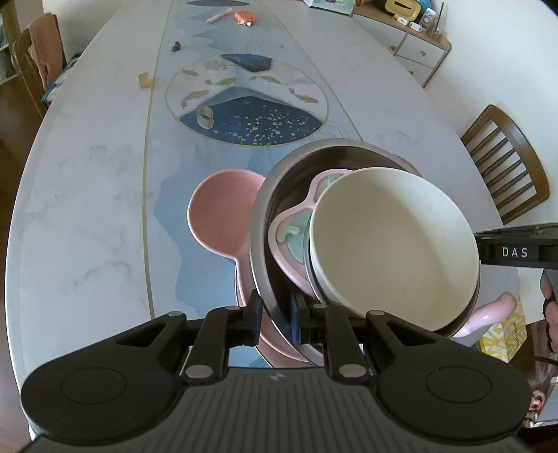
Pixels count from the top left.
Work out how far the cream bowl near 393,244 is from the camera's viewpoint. The cream bowl near 393,244 sits 16.1 centimeters from the camera.
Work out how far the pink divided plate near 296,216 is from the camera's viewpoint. The pink divided plate near 296,216 sits 15.4 centimeters from the camera.
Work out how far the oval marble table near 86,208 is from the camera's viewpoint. The oval marble table near 86,208 sits 22.8 centimeters from the camera.
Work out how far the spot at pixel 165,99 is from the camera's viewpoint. The spot at pixel 165,99 sits 31.7 centimeters from the camera.
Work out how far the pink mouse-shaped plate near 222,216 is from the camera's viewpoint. The pink mouse-shaped plate near 222,216 sits 20.0 centimeters from the camera.
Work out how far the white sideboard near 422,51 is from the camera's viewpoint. The white sideboard near 422,51 sits 87.4 centimeters from the camera.
